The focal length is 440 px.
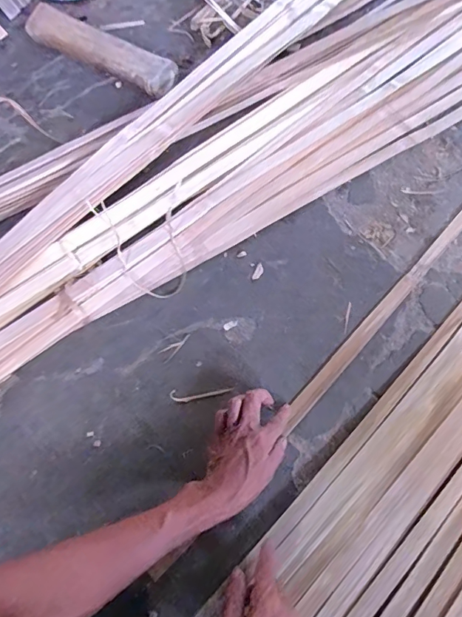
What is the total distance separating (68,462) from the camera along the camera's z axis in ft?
1.946

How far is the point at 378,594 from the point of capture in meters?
0.491

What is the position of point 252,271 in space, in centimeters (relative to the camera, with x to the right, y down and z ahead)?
(3.5, -5.8, 68.6)

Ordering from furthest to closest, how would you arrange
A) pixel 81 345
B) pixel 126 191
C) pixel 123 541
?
pixel 126 191 > pixel 81 345 > pixel 123 541

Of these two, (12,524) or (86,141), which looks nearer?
(12,524)

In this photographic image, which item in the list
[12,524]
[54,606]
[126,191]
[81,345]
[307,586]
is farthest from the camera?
[126,191]

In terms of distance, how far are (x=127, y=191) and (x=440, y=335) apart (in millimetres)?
528

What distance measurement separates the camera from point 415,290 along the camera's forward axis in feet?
2.122

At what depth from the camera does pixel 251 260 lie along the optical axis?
693mm

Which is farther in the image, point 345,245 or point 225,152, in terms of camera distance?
point 225,152

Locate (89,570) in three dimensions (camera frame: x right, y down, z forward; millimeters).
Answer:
(-122, 229, 413)

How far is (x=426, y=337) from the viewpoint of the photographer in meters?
0.616

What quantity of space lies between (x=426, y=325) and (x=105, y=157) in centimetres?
55.6

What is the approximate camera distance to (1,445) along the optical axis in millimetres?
611

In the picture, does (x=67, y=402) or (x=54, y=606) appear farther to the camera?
(x=67, y=402)

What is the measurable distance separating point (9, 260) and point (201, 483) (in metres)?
0.413

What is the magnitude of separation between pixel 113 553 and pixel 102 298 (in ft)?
1.104

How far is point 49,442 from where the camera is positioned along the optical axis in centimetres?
60.5

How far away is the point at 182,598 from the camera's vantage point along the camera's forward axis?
1.700 feet

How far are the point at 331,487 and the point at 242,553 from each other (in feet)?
0.420

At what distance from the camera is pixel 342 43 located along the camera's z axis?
856mm

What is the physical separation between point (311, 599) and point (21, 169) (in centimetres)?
73.5

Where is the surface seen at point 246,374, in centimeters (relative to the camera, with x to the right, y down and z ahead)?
(2.4, 9.0, 61.4)
